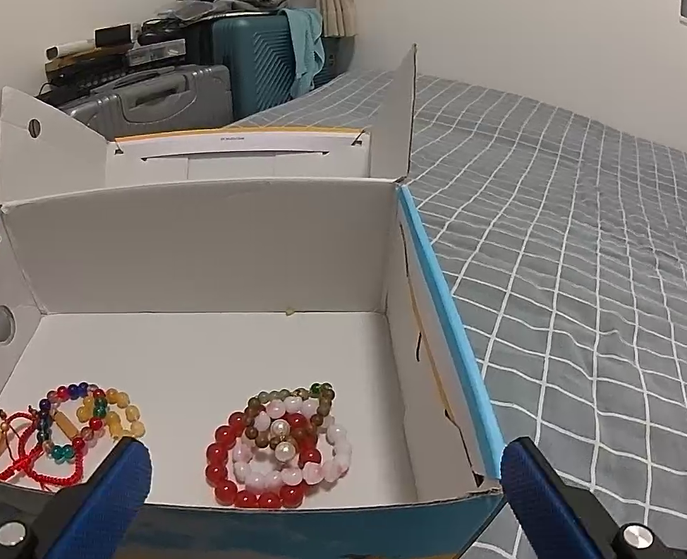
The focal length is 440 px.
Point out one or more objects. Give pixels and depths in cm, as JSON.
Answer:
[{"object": "open box", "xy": [207, 243], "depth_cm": 32.0}, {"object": "bed", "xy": [635, 358], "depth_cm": 33.7}]

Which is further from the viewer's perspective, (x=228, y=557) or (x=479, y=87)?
(x=479, y=87)

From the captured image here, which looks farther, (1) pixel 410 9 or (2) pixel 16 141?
(1) pixel 410 9

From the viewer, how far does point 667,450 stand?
0.809 feet

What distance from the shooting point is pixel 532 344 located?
0.344m

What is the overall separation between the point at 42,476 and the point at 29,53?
927 millimetres

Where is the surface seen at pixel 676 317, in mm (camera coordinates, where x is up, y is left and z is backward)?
(-33, -394, -402)

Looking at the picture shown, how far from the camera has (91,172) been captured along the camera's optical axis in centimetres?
45.9

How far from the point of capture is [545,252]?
495 millimetres

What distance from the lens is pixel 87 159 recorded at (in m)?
0.445

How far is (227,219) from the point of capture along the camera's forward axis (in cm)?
31.0

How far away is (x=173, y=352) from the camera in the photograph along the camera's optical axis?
0.319 m

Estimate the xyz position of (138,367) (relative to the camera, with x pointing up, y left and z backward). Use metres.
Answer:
(-0.065, 0.158, -0.304)

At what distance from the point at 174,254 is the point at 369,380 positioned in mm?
178

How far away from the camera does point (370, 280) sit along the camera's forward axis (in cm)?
34.7

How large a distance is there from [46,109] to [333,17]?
992mm

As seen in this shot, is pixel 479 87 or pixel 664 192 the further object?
pixel 479 87

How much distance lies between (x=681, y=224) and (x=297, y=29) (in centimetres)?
102.2
